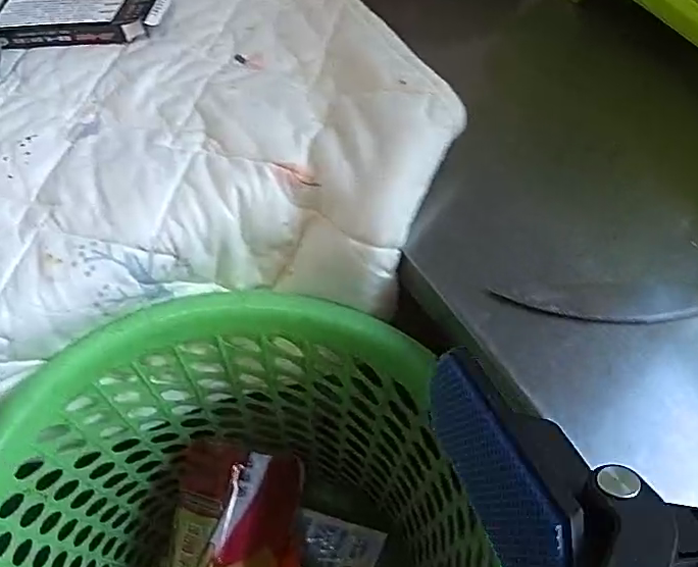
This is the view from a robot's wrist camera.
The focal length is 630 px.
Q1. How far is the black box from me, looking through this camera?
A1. 355 millimetres

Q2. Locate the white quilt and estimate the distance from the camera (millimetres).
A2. (23, 189), 302 millimetres

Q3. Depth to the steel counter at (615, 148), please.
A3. 323 millimetres

